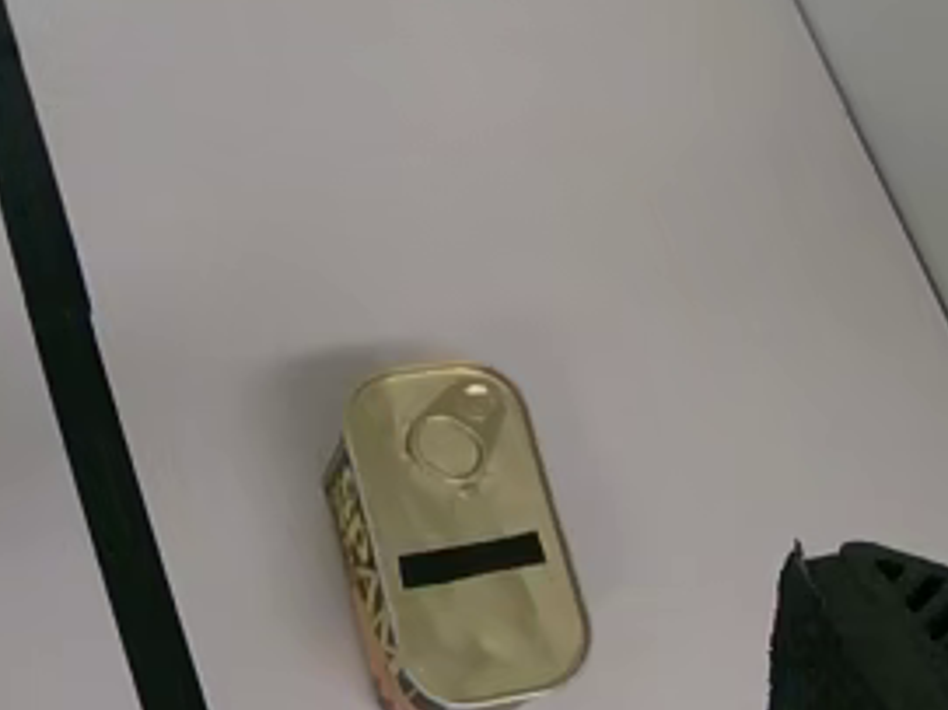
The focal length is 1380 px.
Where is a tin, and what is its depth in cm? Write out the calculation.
Position in the image: (460, 540)
Endpoints: (344, 567), (558, 513)
Span in the image = √((558 - 344)² + (567 - 513)²) = 221 px
Actual span ≈ 6.4 cm
Distance from the camera = focal length · actual span / span in the image = 1380 · 6.4 / 221 = 40.0 cm
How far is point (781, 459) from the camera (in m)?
0.473
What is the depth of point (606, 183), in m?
0.497
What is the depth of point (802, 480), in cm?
47.2
